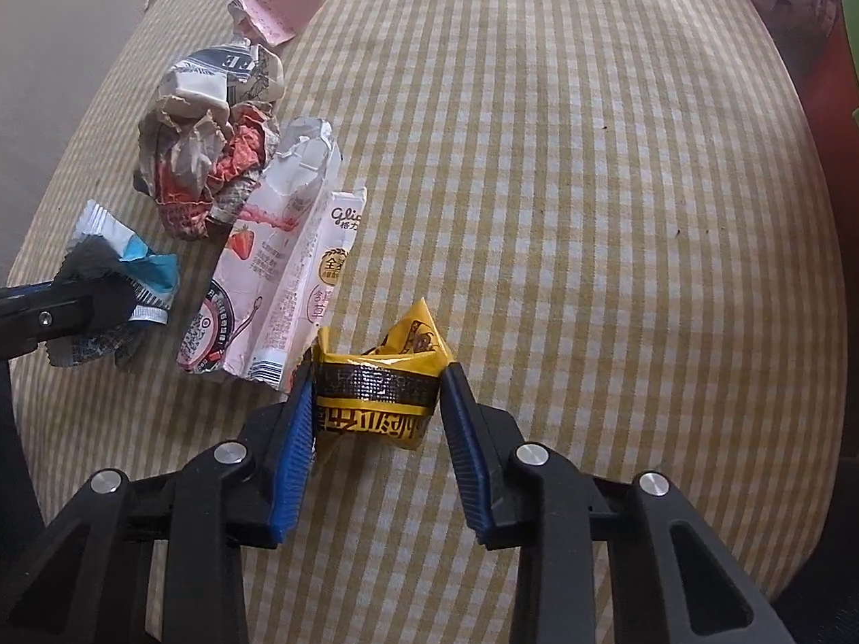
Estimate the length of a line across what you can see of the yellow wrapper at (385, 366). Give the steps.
True size ≈ 3.6 cm
Endpoints: (313, 352), (438, 378)
Size in pixels = sqrt((438 - 313)^2 + (378 - 352)^2) = 128 px
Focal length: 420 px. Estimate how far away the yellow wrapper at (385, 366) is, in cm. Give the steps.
Distance from the camera = focal length * true size / size in pixels = 420 * 3.6 / 128 = 11.8 cm
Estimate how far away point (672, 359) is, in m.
0.12
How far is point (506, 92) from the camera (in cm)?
17.5
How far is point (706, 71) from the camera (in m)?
0.14
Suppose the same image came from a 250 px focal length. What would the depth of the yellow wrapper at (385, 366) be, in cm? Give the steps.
Distance from the camera = focal length * true size / size in pixels = 250 * 3.6 / 128 = 7.0 cm
